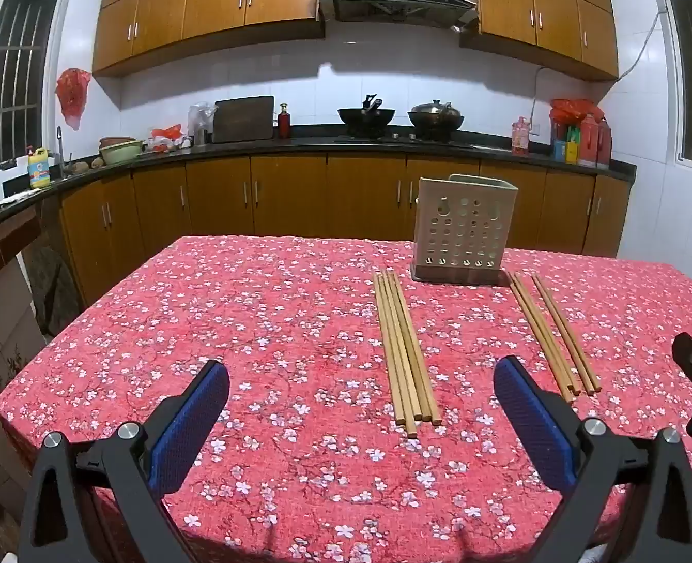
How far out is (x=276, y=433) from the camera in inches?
8.42

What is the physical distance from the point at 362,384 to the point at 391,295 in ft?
0.514

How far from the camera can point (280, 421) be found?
223 mm

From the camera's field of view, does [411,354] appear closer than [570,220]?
Yes

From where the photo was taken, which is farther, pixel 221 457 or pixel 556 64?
pixel 556 64

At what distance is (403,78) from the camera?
1.708m

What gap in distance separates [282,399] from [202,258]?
34.2 centimetres

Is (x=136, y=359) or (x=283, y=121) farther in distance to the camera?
(x=283, y=121)

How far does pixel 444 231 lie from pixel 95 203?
1613mm

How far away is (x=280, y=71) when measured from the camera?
1705 mm

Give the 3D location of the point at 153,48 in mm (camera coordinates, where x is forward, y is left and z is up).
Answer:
(1288, 1213, 1399)

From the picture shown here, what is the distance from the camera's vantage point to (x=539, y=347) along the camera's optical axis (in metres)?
0.294

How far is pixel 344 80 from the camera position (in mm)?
1731

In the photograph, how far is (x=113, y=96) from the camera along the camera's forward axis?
5.371 ft

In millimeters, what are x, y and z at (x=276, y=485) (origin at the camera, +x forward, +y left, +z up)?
(174, 46, -133)

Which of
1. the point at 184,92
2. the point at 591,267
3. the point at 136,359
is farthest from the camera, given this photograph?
the point at 184,92

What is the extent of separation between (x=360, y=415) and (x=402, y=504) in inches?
3.24

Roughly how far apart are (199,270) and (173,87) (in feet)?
6.953

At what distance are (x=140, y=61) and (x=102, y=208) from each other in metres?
1.141

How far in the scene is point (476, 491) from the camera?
6.45 inches

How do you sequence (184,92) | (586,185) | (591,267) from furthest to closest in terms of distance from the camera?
1. (184,92)
2. (586,185)
3. (591,267)

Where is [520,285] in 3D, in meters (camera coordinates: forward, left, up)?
(0.415, -0.253, -0.008)

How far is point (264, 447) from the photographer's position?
0.661 ft
